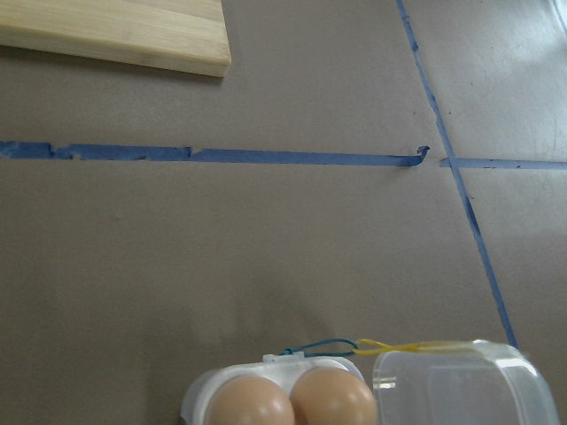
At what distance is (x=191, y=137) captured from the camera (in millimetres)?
279

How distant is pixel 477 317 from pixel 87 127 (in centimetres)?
33.8

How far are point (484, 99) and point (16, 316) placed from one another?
49.7 cm

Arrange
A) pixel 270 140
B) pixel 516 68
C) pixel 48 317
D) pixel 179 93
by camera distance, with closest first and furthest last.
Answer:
pixel 48 317
pixel 179 93
pixel 270 140
pixel 516 68

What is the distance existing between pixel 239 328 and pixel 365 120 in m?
0.218

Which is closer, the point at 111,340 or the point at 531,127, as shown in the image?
the point at 111,340

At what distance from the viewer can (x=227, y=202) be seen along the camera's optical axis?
276 millimetres

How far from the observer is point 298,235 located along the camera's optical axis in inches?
11.62

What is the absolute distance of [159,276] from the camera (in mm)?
240

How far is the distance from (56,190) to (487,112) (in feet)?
1.482

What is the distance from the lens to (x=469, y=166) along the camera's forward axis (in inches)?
16.67

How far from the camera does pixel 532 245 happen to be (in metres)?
0.436

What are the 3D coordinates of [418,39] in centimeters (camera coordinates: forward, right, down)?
(45.5, 14.9, -19.4)

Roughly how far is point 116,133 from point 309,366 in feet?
0.592

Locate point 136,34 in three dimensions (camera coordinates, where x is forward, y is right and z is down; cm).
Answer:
(26.6, -9.5, -11.7)

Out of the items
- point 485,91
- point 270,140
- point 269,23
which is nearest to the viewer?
point 270,140

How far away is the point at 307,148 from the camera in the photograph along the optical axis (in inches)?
12.82

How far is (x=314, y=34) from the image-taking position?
1.227 feet

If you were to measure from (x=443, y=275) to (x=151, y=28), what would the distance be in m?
0.297

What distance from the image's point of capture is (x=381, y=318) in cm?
30.8

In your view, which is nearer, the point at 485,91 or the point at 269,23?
the point at 269,23

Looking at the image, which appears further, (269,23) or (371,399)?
(269,23)

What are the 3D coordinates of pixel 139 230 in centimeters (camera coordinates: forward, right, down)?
(24.3, -8.5, 0.9)
